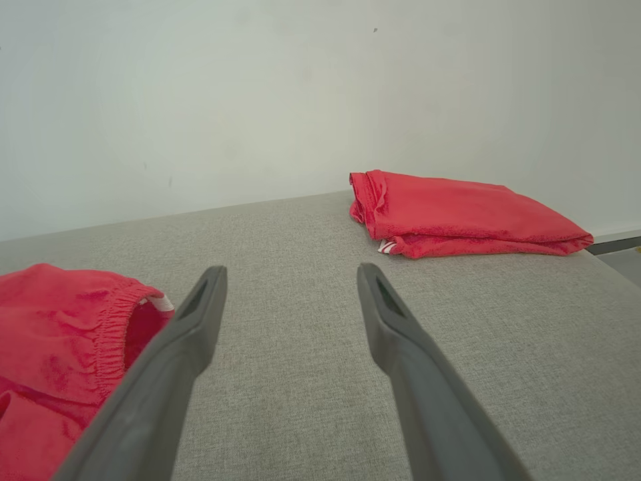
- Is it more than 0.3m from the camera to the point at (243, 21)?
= Yes
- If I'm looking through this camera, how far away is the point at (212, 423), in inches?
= 7.4
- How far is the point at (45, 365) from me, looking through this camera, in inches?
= 7.0
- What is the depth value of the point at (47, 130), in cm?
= 51.7
